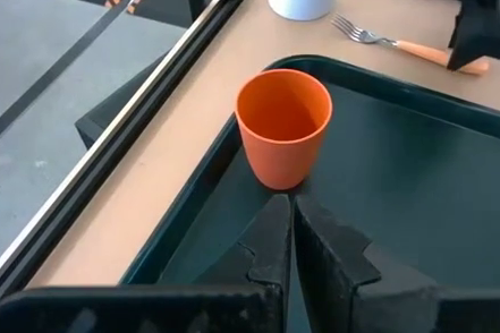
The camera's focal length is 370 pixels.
**Question:** If you stood behind the camera looking the way it points, which hand would be on the side of the fork at [403, 44]: right or left?
**Answer:** Right

**Question:** A vertical partition drawn in the image halfway between the cup at [284, 126] and the fork at [403, 44] splits the picture in two. Which part holds the fork at [403, 44]: left or right?
**Answer:** Right

